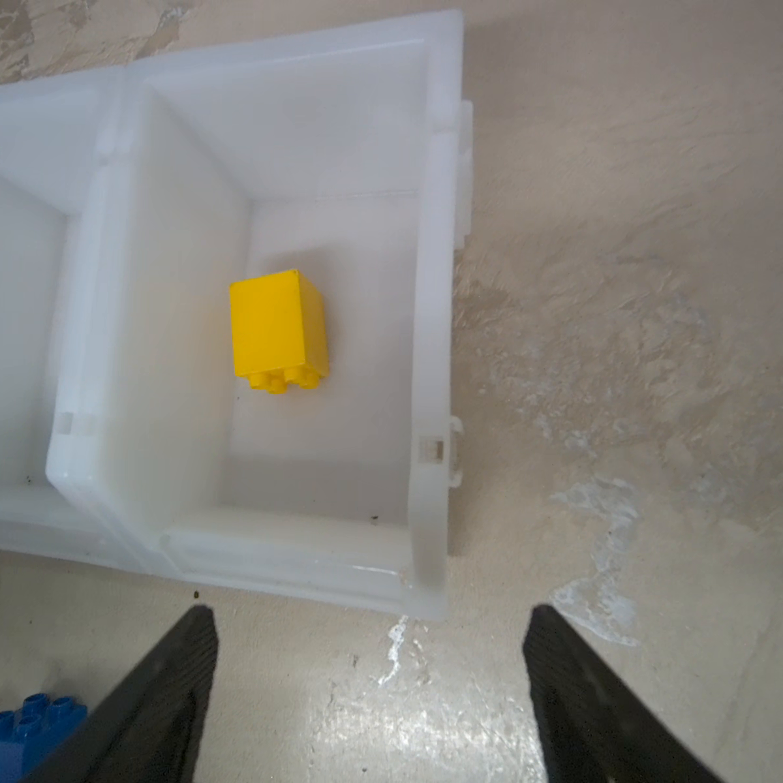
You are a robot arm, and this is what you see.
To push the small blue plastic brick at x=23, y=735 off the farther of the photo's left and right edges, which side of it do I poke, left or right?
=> left
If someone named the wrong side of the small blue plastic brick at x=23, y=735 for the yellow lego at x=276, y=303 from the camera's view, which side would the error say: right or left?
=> left
